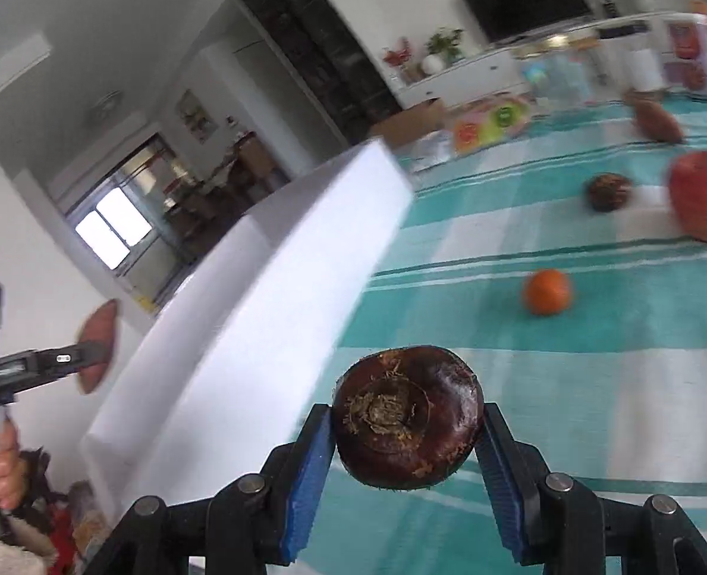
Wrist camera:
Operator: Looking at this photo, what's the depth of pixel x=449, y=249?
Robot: 13.2 inches
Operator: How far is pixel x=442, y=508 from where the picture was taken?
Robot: 6.4 inches
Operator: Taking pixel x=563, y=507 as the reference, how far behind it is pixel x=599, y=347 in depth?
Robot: 4.5 inches
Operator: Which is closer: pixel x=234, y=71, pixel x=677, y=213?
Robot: pixel x=677, y=213
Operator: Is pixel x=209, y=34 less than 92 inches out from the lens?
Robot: no
